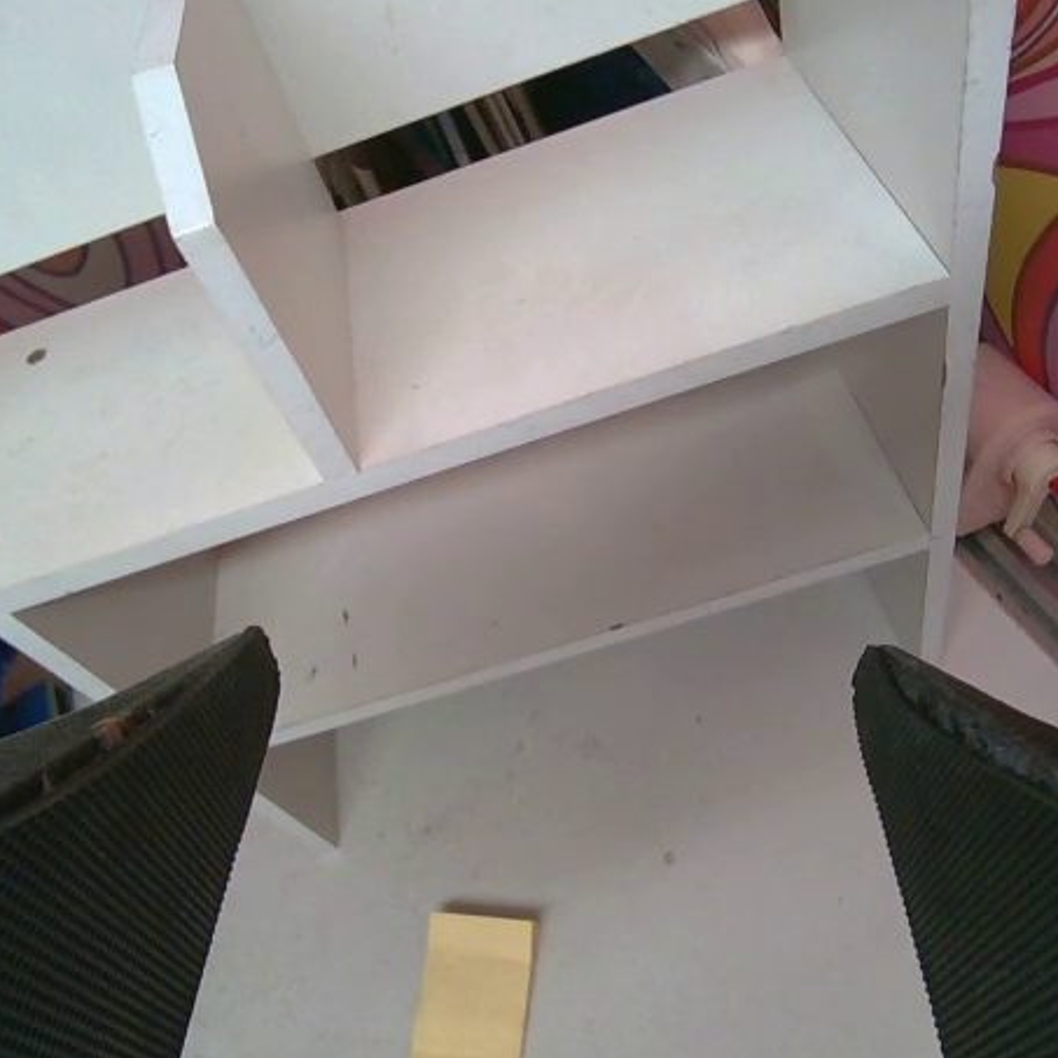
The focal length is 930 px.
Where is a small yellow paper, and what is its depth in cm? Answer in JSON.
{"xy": [475, 984], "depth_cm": 42.0}
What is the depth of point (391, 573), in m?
0.420
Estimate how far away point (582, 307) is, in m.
0.295
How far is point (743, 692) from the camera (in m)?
0.476
